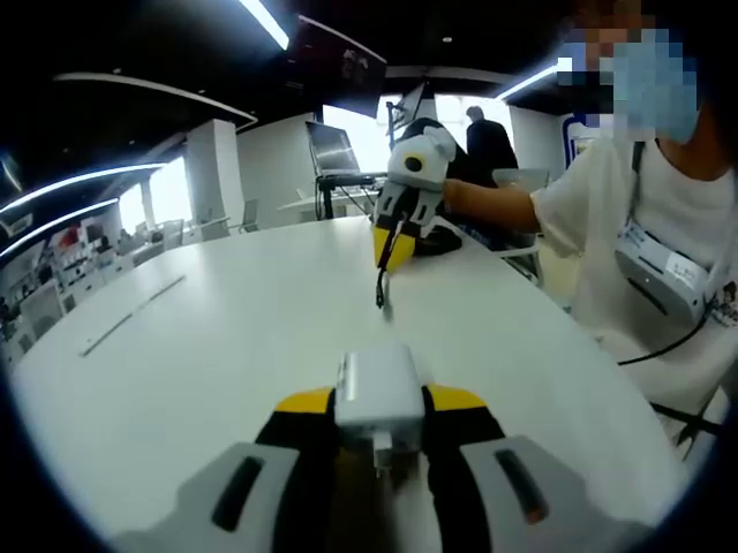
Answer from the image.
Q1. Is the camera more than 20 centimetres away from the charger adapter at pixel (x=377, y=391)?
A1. Nope

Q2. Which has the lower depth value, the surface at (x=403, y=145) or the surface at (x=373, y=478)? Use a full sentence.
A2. Looking at the surface at (x=403, y=145) and the surface at (x=373, y=478), the camera sits closer to the surface at (x=373, y=478).

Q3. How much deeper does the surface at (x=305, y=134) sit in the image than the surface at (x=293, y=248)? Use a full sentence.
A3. The depth of the surface at (x=305, y=134) exceeds that of the surface at (x=293, y=248) by 365.8 centimetres.

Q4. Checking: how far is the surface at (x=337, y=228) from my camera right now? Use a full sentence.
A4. Measured from the camera, the surface at (x=337, y=228) is 61.9 centimetres away.

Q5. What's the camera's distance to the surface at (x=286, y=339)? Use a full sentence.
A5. Measured from the camera, the surface at (x=286, y=339) is 18.7 centimetres away.

